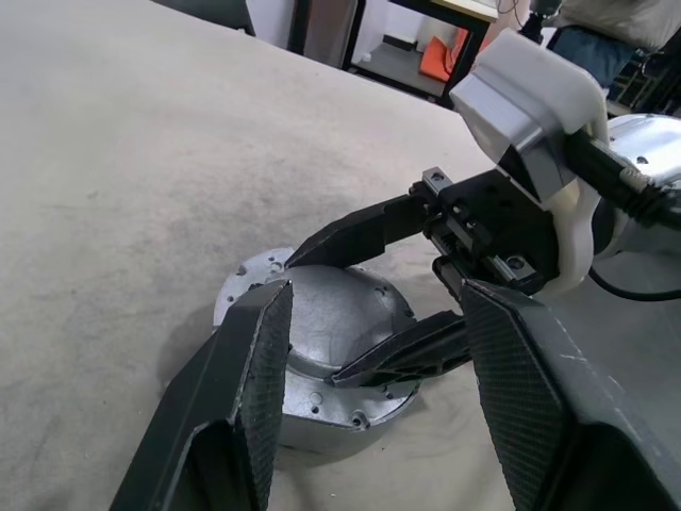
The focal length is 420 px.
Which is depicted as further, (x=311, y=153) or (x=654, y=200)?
(x=311, y=153)

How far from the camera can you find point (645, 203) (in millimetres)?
114

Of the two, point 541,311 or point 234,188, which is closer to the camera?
point 541,311

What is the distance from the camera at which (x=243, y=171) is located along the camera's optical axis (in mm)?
298

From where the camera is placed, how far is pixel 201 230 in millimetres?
240

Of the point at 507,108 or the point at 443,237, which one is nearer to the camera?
the point at 507,108

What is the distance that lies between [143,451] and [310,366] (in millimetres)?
105

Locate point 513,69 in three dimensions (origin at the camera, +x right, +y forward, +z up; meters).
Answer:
(0.054, 0.127, 0.058)

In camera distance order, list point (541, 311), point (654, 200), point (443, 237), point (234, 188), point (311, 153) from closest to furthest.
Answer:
point (541, 311), point (654, 200), point (443, 237), point (234, 188), point (311, 153)

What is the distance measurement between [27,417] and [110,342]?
0.126ft

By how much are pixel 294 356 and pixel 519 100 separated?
0.394 feet

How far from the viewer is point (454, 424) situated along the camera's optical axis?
0.185 m

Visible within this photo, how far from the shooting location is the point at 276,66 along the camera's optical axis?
0.483 m

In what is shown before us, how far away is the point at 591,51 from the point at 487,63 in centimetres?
147.5

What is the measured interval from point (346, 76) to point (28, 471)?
500mm

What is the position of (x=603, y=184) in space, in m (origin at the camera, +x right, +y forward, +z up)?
(0.078, 0.122, 0.021)

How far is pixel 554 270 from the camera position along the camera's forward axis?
0.174 m

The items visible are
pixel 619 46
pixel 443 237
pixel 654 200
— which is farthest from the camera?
pixel 619 46

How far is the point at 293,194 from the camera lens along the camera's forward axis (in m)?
0.293

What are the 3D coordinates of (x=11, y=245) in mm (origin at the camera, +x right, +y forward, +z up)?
(-159, 198, 6)

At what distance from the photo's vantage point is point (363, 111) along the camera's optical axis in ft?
1.449

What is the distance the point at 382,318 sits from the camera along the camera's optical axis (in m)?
0.188

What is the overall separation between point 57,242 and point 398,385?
0.591 feet
